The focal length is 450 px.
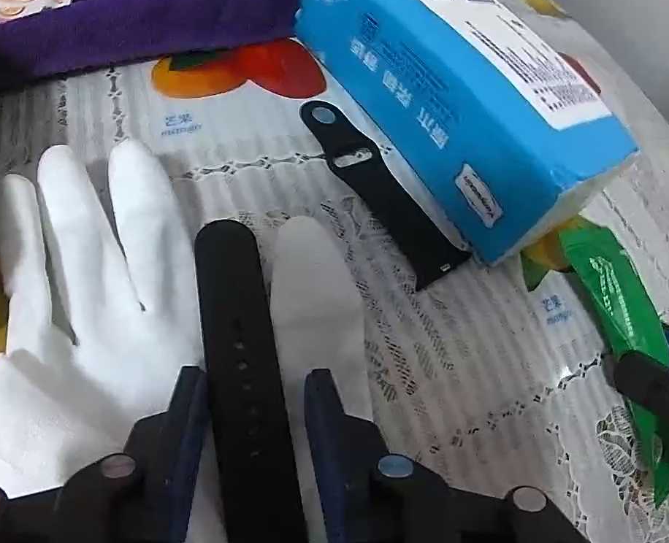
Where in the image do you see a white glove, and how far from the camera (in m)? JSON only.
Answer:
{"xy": [88, 317], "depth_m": 0.110}

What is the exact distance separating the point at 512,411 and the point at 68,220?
16.0 centimetres

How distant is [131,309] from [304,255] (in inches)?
2.11

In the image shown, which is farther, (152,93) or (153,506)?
(152,93)

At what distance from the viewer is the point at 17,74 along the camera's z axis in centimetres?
14.6

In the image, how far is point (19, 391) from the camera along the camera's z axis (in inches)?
3.45

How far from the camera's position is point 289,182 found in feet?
0.551

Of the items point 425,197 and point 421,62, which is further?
point 425,197

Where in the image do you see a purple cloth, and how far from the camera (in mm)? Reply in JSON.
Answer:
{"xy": [131, 10], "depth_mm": 156}

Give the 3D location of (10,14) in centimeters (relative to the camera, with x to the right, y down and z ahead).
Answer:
(-15.3, -13.0, 15.1)

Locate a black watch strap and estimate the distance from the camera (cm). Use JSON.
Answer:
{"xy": [255, 419], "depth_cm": 11.2}

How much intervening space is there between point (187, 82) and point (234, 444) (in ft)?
0.508

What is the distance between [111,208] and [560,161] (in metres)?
0.153

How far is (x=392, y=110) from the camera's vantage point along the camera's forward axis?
0.180 m

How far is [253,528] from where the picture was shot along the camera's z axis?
0.095 metres

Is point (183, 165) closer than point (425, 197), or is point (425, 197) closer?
point (183, 165)

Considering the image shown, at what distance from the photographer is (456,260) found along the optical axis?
169 mm

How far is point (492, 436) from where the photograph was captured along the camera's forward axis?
13.9cm

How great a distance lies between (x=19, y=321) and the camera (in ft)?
0.333

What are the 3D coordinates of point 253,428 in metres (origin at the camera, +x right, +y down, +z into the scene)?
(-0.020, 0.041, 0.111)
